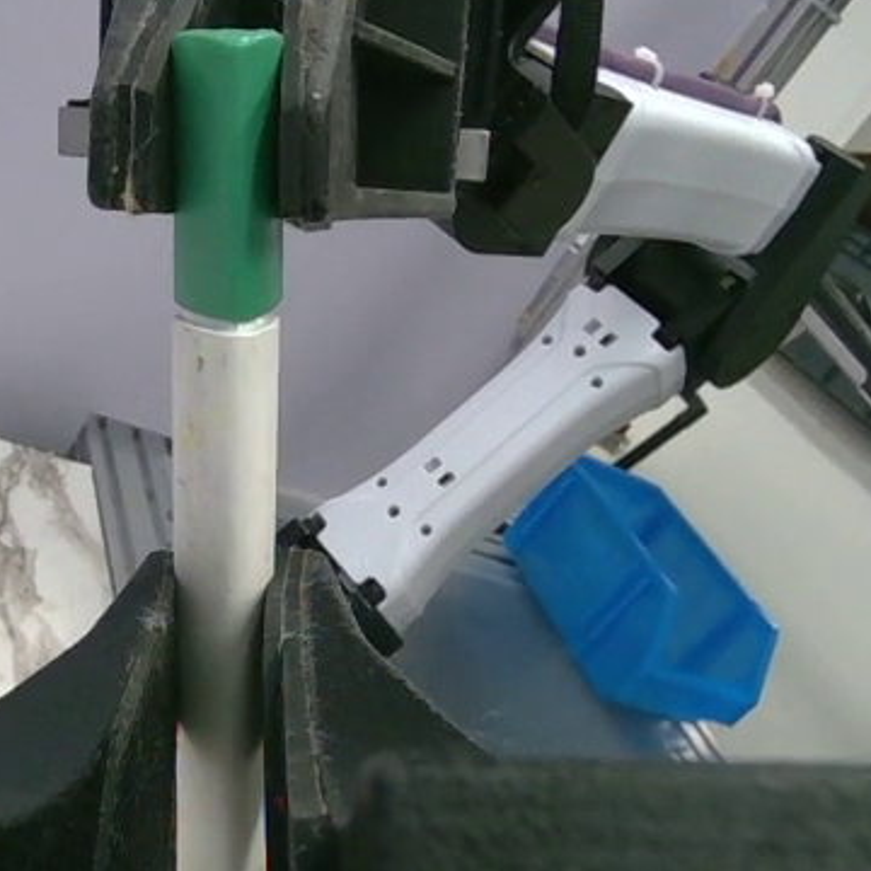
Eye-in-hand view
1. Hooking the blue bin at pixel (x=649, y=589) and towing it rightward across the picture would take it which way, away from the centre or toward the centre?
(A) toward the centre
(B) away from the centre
B
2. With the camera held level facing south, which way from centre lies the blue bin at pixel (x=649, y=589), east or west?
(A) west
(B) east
A
